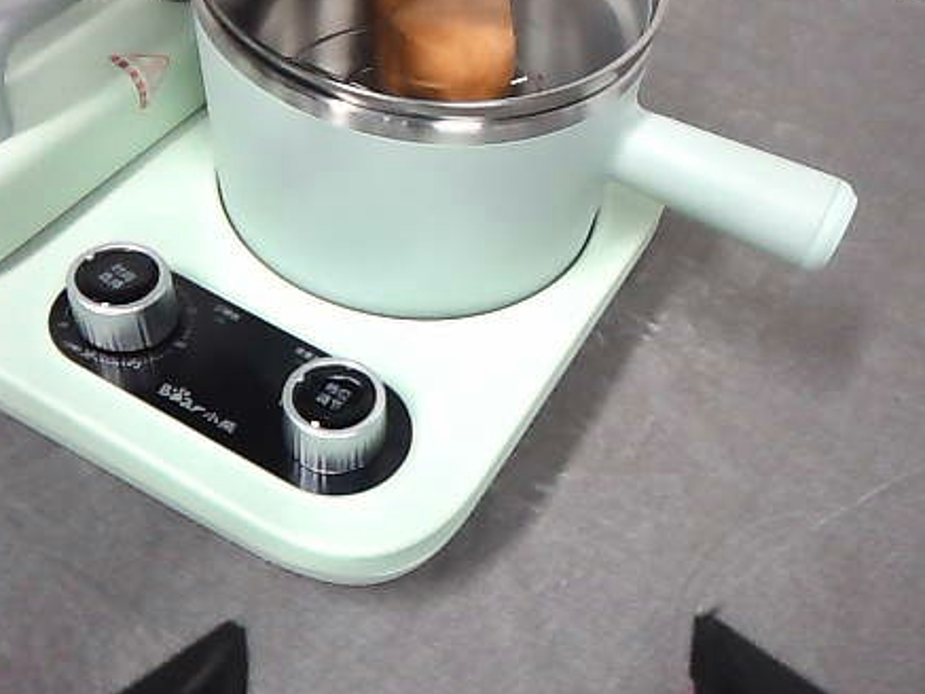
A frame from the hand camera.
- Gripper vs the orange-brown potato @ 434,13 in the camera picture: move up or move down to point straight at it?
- Up, in its own frame.
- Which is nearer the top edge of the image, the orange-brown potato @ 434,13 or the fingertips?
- The orange-brown potato @ 434,13 is closer to the top edge than the fingertips.
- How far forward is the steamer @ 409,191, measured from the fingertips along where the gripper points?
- Around 7.9 inches forward.
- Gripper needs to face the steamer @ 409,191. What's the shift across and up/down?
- You'd go 0.7 inches to the left and 1.2 inches up.
